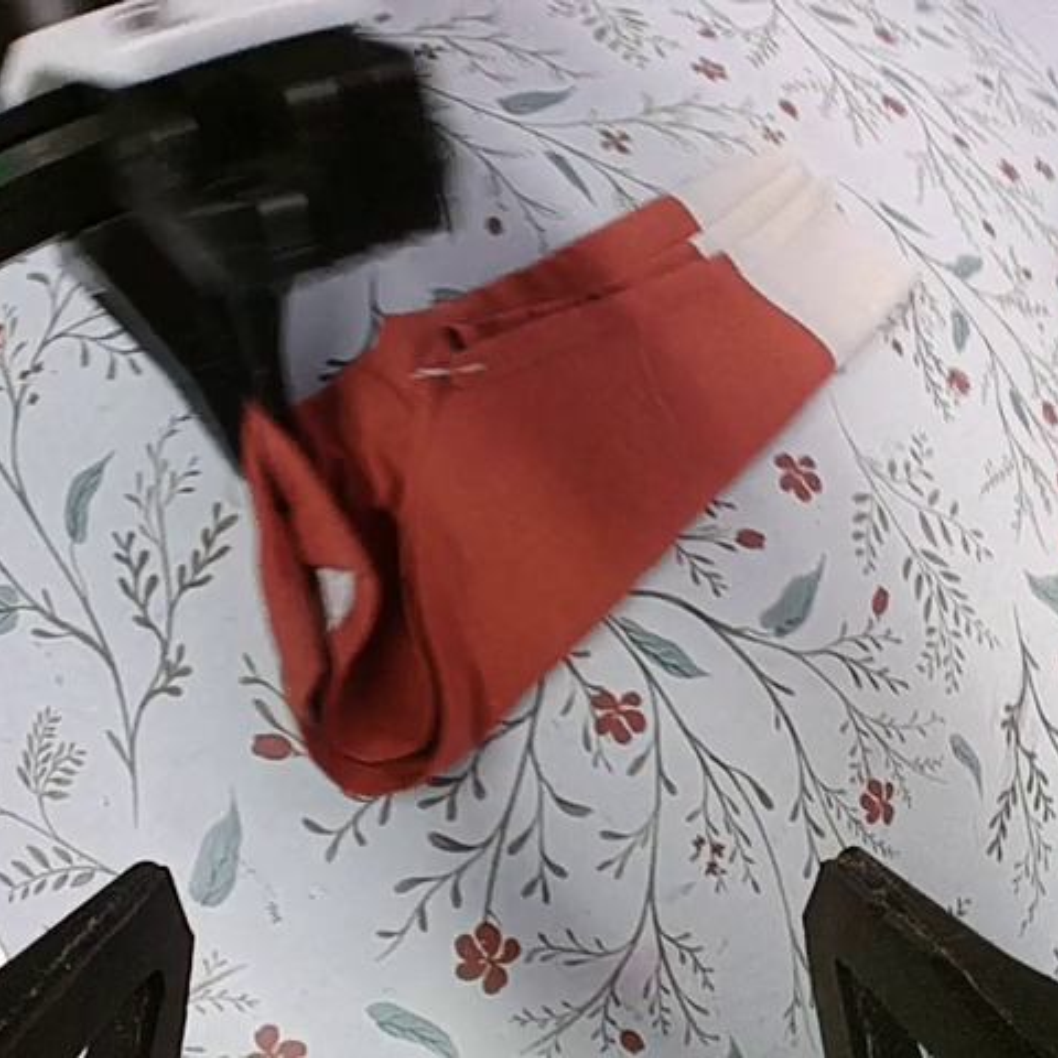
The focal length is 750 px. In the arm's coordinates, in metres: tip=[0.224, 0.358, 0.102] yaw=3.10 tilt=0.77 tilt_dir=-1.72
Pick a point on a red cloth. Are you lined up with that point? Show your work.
Red cloth: at (497, 472)
Going straight down, the gripper lands at: (462, 845)
Error right in the picture ≈ 0.009 m
Error up in the picture ≈ 0.095 m
Picture right, in the arm's axes = (cos(yaw), sin(yaw)) = (cos(3.10), sin(3.10)) = (-0.999, 0.042)
Picture up, in the arm's axes = (-sin(yaw), cos(yaw)) = (-0.042, -0.999)
Move = error right * picture right + error up * picture up = 0.009 * (-0.999, 0.042) + 0.095 * (-0.042, -0.999) = (-0.013, -0.095) m
Target = tip + move = (0.224, 0.358) + (-0.013, -0.095) = (0.211, 0.263) m
Length of the move = sqrt((-0.013)^2 + (-0.095)^2) = 0.096 m
Lined up (within 0.02 m)? 0.096 >= 0.02, so no
